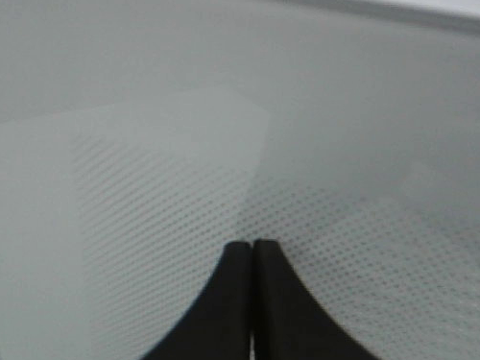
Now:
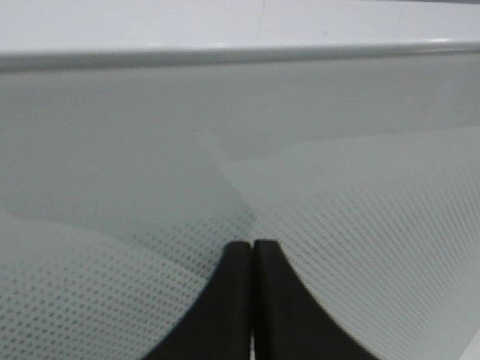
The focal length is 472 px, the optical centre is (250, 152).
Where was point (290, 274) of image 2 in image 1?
on the gripper
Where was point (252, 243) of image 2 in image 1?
on the gripper
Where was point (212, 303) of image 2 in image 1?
on the gripper
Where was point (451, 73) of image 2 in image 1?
out of view
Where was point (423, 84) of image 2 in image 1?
out of view
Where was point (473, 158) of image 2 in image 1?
out of view
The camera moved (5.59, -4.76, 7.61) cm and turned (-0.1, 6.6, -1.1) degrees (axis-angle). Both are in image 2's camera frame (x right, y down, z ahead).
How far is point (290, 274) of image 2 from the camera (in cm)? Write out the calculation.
Same point in image 1: it moves with the camera, so can't triangulate
Depth ≈ 9.8 cm
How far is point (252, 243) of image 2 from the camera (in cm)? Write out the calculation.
Same point in image 1: it moves with the camera, so can't triangulate
Depth ≈ 12.2 cm
